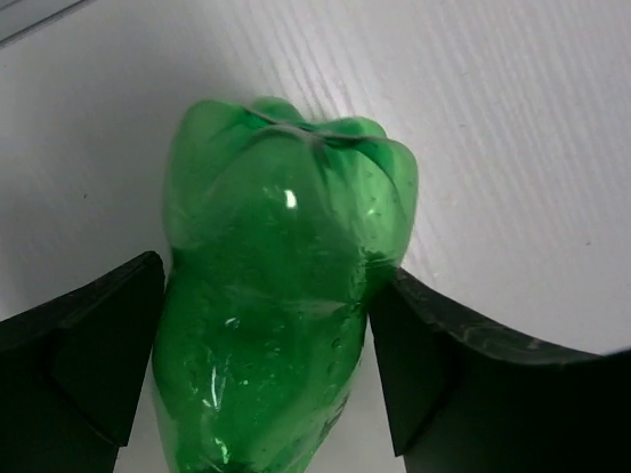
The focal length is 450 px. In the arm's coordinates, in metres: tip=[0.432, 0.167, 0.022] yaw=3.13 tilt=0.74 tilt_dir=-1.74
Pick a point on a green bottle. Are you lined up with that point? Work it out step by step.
Green bottle: at (289, 211)
Going straight down, the gripper lands at: (262, 263)
Offset right in the picture ≈ 0.003 m
Offset up in the picture ≈ 0.023 m
Picture right, in the arm's axes = (cos(yaw), sin(yaw)) = (cos(3.13), sin(3.13)) = (-1.000, 0.012)
Picture up, in the arm's axes = (-sin(yaw), cos(yaw)) = (-0.012, -1.000)
Move = offset right × picture right + offset up × picture up = 0.003 × (-1.000, 0.012) + 0.023 × (-0.012, -1.000) = (-0.003, -0.023) m
Target = tip + move = (0.432, 0.167) + (-0.003, -0.023) = (0.429, 0.144) m
Length of the move = √((-0.003)² + (-0.023)²) = 0.023 m
Lined up (within 0.02 m)? 0.023 ≥ 0.02, so no
